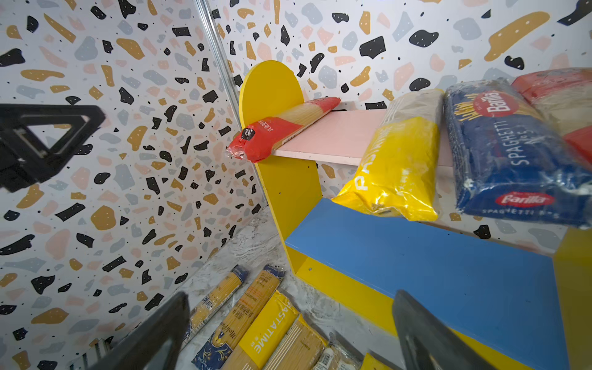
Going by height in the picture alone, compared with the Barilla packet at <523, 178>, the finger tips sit lower.
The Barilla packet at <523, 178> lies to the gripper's right.
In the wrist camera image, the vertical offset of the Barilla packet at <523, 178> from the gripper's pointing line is 1.2 inches up.
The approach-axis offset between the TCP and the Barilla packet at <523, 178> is 2.4 inches.
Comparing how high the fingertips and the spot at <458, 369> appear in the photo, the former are higher.
